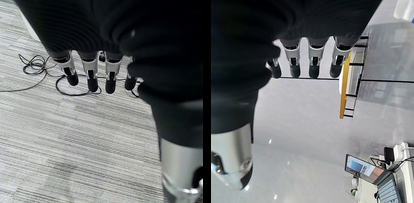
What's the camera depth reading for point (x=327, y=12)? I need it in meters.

0.079 meters

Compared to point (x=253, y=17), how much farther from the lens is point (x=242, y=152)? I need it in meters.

0.031 meters

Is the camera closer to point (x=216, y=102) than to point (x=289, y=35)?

yes

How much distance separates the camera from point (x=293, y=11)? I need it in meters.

0.071 meters

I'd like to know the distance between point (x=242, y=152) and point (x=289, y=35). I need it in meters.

0.085 meters

